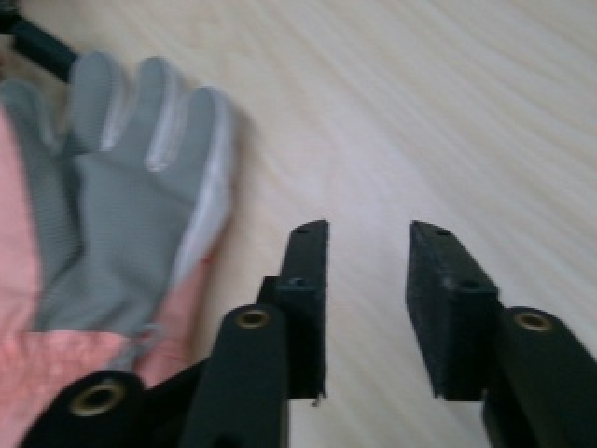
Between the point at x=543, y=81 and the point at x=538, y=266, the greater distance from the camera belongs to the point at x=543, y=81.
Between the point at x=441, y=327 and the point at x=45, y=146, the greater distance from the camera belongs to the point at x=45, y=146.
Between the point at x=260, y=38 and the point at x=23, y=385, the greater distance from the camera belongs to the point at x=260, y=38.
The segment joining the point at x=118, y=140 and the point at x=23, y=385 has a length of 11 centimeters.
